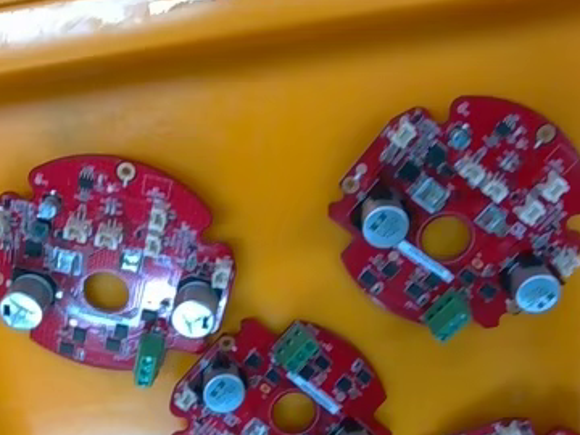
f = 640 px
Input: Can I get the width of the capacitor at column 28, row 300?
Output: 1.4cm
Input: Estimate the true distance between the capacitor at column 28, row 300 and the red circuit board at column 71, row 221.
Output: 3.2cm
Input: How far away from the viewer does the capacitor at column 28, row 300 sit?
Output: 22.4cm
